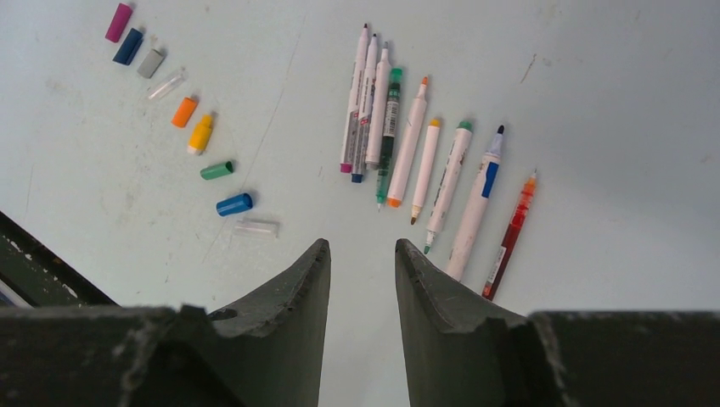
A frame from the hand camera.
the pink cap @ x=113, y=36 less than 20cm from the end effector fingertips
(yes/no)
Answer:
No.
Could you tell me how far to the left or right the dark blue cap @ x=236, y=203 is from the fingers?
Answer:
Left: 12cm.
